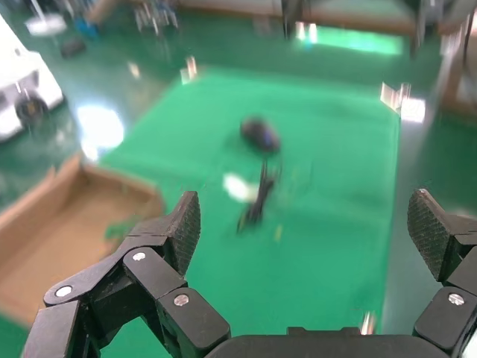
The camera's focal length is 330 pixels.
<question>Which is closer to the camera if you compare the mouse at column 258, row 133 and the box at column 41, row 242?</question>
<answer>The box</answer>
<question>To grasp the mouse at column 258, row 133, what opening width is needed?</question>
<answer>~5.0 centimetres</answer>
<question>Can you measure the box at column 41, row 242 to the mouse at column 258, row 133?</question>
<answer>~38.7 centimetres</answer>
